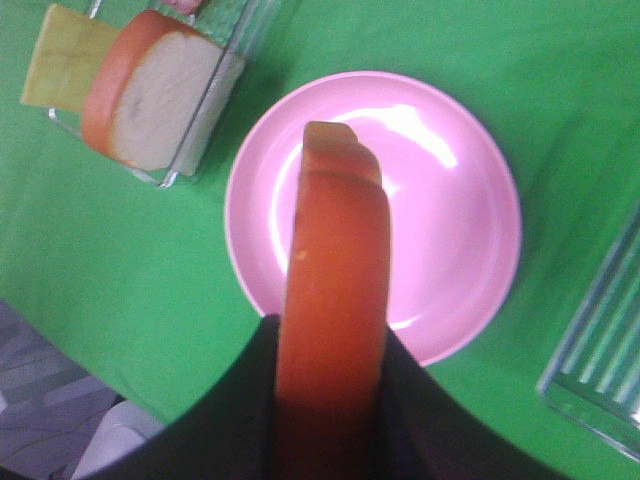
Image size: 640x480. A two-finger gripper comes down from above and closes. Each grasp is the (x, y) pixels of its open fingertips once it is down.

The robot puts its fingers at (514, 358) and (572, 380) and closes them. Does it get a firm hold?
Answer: Yes

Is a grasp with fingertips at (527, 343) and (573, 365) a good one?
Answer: Yes

